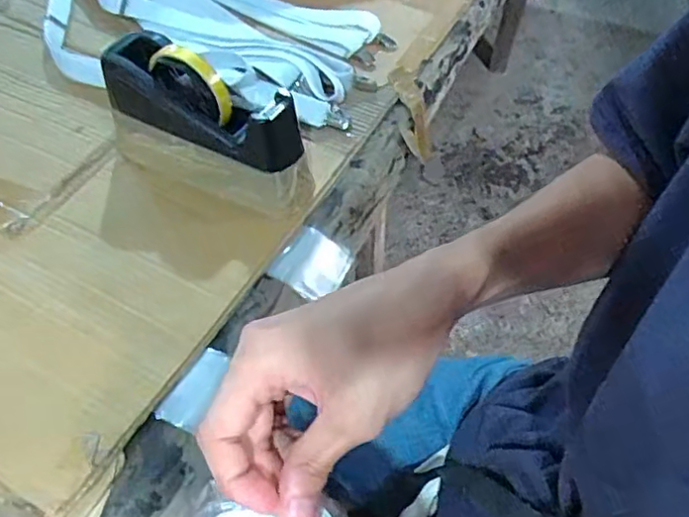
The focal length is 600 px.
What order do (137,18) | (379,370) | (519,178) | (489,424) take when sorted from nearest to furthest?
(379,370), (489,424), (137,18), (519,178)

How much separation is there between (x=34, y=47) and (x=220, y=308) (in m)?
0.432

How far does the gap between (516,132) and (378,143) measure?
4.258 ft

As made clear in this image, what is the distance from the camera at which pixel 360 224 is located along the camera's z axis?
1.968 feet

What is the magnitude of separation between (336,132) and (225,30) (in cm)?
20.3

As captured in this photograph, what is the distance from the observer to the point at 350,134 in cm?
62.1

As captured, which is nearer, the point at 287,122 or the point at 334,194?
the point at 287,122

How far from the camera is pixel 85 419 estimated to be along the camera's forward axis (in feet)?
1.399

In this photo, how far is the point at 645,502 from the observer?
0.833ft

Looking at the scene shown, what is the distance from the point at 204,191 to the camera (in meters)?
0.548

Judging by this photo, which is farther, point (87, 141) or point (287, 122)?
point (87, 141)

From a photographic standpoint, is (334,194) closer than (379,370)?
No

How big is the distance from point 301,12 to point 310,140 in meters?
0.217

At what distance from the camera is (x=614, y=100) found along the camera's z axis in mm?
349

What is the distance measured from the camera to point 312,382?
0.792 ft

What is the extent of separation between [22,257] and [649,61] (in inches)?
19.51

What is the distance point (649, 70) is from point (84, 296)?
1.426 feet

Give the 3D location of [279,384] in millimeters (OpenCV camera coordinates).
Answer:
(-26, 51, 240)

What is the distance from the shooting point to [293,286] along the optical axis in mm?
526

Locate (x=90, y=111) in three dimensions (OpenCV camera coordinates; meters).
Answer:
(-0.268, -0.155, 0.620)

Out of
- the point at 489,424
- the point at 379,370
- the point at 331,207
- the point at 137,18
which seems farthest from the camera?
the point at 137,18

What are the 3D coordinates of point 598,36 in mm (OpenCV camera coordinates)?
(892, -783, 2149)

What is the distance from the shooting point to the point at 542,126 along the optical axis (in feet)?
6.048
